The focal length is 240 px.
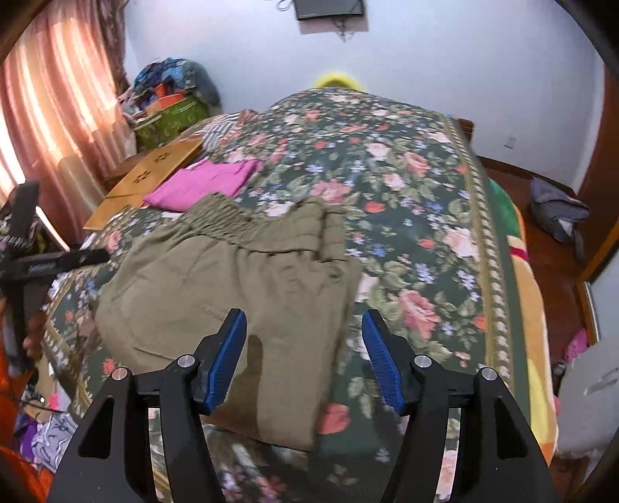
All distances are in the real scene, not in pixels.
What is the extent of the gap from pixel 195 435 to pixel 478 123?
1844mm

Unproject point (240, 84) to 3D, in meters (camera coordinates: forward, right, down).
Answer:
(1.338, -0.446, -1.227)

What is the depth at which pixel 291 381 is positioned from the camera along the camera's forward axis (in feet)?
0.403

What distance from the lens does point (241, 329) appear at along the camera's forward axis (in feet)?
0.351

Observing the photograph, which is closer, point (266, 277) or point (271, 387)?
point (271, 387)

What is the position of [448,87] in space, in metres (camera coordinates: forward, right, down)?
(0.987, 0.903, -1.050)

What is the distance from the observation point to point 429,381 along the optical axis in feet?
0.199

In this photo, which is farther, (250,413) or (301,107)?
(301,107)

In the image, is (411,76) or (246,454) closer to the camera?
(246,454)

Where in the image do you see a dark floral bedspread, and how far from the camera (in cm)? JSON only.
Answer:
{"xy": [406, 194], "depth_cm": 33.4}

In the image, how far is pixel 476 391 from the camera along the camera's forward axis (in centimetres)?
5.3

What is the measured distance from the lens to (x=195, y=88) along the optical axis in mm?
1266

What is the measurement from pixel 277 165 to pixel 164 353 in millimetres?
372

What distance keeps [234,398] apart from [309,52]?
1.662m

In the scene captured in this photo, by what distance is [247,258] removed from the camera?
0.607ft

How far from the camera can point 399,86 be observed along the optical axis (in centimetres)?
111.2

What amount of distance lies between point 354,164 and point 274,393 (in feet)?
1.141

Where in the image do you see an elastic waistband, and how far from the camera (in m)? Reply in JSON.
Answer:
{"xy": [240, 230], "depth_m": 0.212}

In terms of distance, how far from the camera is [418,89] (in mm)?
1080
